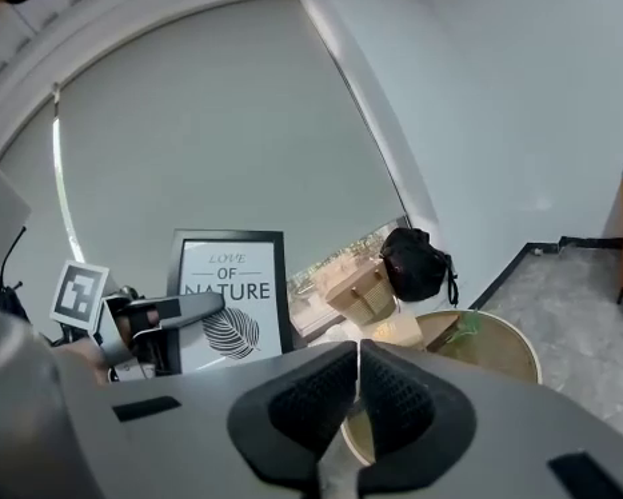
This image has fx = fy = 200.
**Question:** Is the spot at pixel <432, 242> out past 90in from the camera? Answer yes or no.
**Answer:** no

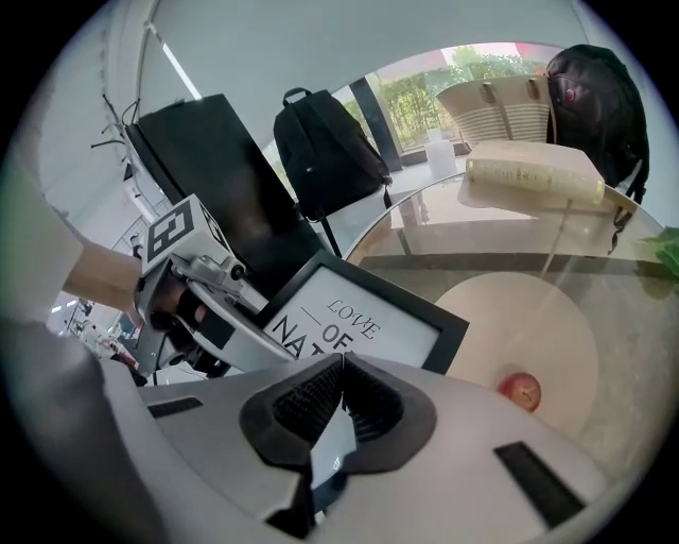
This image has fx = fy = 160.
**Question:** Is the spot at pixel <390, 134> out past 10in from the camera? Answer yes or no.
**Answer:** yes

